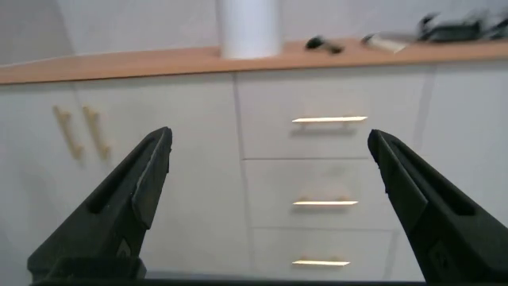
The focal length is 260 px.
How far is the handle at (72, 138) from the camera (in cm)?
67.5
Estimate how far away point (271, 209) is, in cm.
74.6
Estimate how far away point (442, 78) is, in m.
0.55
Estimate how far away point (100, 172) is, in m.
0.73
